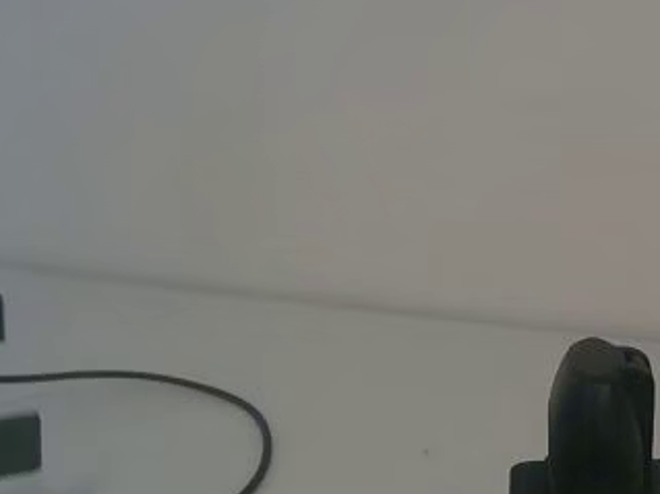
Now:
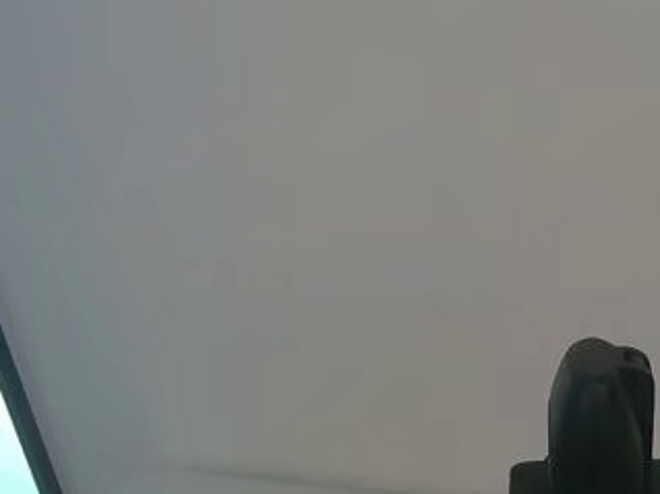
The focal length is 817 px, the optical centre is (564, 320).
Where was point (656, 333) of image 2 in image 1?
[467, 120]
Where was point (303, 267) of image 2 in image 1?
[81, 10]
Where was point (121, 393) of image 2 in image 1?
out of view
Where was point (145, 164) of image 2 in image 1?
out of view
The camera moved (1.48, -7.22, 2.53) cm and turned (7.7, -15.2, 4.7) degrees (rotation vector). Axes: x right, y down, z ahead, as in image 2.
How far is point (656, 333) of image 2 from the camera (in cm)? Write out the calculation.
Same point in image 1: (467, 120)
Lens distortion: small
Without the rotation = (467, 120) rotated by (-7.7, 15.2, -4.7) degrees = (674, 233)
Shift in y = 233 − 333 = -100 px
Pixels from centre = 233 − 320 = -87 px
Depth = (focal length × move down − pixels from centre × move ahead) ÷ shift = (817 × (-7.22) − (-87) × 2.53) ÷ (-100) = (-5898.74 − (-220.11)) ÷ (-100) = -5678.63 ÷ (-100) = 56.8 cm
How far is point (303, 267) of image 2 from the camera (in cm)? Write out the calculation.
Same point in image 1: (81, 10)
Lens distortion: too large to triangulate
Depth ≈ 63.6 cm
